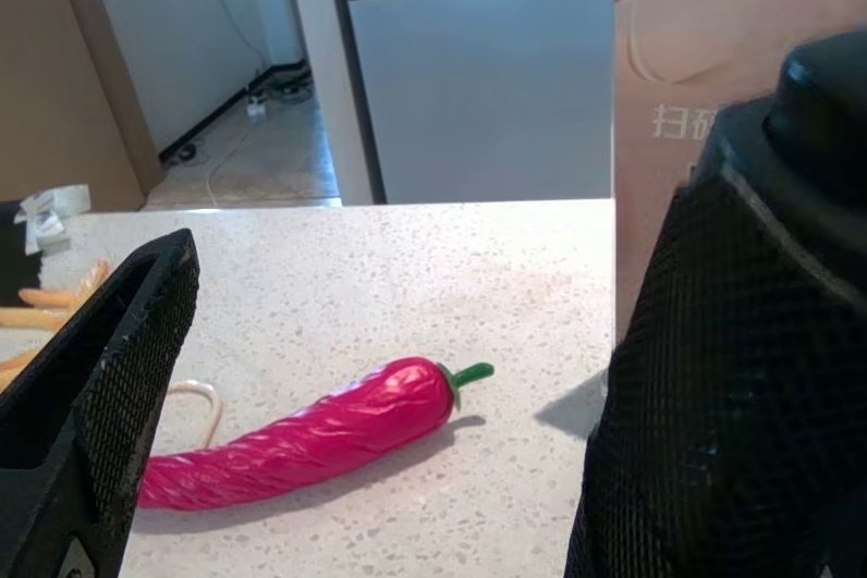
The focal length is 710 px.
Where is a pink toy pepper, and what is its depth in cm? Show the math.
Pixel: (310, 447)
Endpoints: (305, 408), (332, 477)
Size in pixels = √((332 − 305)² + (477 − 408)²) = 74 px
True size ≈ 2.8 cm
Distance from the camera = focal length × true size ÷ size in pixels = 710 × 2.8 ÷ 74 = 26.9 cm
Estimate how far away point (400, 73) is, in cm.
166.1
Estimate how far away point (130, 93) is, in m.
2.709
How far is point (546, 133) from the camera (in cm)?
164.1
